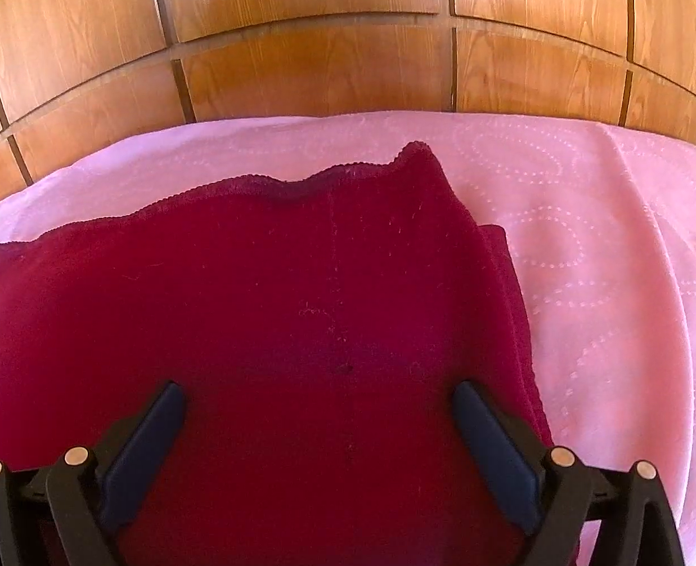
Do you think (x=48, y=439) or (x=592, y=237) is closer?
(x=48, y=439)

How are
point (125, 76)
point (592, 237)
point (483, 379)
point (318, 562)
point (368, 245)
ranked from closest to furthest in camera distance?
point (318, 562)
point (483, 379)
point (368, 245)
point (592, 237)
point (125, 76)

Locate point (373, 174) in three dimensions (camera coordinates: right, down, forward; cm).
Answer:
(1.4, -5.9, 18.3)

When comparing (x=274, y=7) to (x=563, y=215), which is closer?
(x=563, y=215)

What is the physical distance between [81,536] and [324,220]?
5.97 inches

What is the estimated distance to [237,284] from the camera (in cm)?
14.0

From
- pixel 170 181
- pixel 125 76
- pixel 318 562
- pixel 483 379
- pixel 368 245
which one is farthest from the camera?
pixel 125 76

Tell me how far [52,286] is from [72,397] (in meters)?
0.082

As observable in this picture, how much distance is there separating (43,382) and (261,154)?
27.1cm

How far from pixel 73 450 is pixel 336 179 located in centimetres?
16.9

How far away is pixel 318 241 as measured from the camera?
15.3cm

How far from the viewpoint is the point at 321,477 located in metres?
0.091

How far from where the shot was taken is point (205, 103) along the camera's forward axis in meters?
0.414

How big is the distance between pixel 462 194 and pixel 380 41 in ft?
0.961

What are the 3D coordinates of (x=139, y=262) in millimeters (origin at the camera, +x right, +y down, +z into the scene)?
(-104, -11, 152)

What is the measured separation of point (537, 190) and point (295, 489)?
0.263m

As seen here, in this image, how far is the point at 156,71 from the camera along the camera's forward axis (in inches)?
14.55

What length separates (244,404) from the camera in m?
0.107

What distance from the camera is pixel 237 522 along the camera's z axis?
0.080 m

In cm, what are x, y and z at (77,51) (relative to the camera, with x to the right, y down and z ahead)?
(-39.1, -35.7, 31.2)

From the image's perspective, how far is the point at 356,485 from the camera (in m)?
0.089

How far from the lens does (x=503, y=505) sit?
0.070 metres

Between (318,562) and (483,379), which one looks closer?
(318,562)
